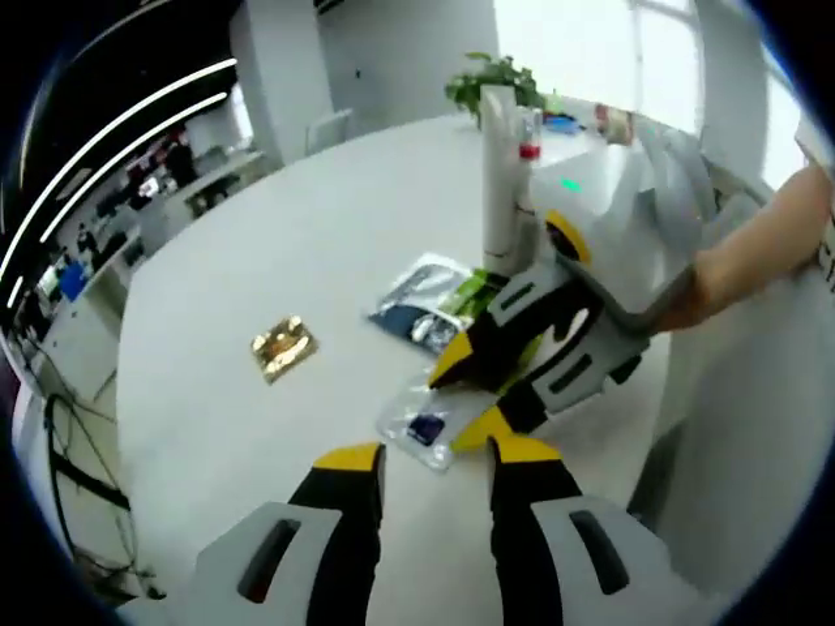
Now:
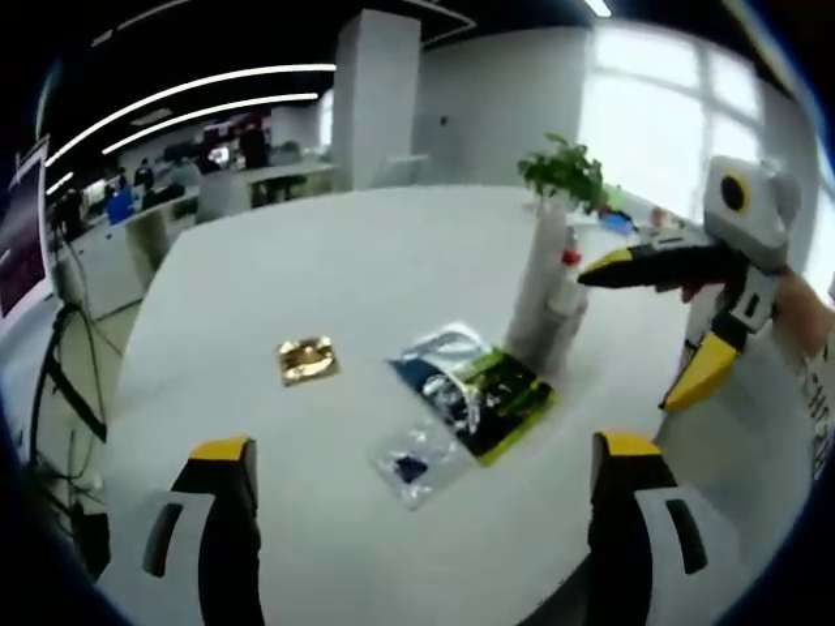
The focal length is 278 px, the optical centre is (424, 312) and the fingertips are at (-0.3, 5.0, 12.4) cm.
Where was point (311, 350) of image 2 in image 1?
[283, 336]
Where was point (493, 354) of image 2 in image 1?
[476, 276]
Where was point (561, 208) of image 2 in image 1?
[509, 102]
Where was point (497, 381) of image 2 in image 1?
[489, 302]
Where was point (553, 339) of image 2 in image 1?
[536, 242]
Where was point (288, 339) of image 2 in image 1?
[259, 333]
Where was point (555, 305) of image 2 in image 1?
[527, 204]
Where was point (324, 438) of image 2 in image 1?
[325, 425]
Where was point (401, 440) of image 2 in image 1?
[405, 398]
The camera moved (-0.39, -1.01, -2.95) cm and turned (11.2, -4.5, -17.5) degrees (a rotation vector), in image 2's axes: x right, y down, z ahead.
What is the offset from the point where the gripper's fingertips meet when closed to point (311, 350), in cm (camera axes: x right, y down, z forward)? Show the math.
Same point in image 1: (283, 336)
Lens distortion: too large to triangulate
Depth ≈ 29.9 cm
Right of the camera ≈ -13.0 cm
Down from the camera ≈ 4.4 cm
Offset = (right, down, depth) - fingertips = (-13.0, 4.4, 29.9) - (-0.3, 5.0, 12.4) = (-12.7, -0.6, 17.5) cm
Would closing now pinch that exact spot? no
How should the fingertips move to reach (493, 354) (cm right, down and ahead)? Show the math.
Same point in image 1: (476, 276)
Lens distortion: small
Corrected for the turn = (476, 276) rotated by (-11.2, 4.5, 17.5) degrees = (499, 351)
Disparity in x = 499 - 493 = 6 px, too small to triangulate
Depth ≈ 31.2 cm
Right of the camera ≈ 8.0 cm
Down from the camera ≈ 4.8 cm
Offset = (right, down, depth) - fingertips = (8.0, 4.8, 31.2) - (-0.3, 5.0, 12.4) = (8.3, -0.2, 18.8) cm
Would closing now pinch that exact spot? no
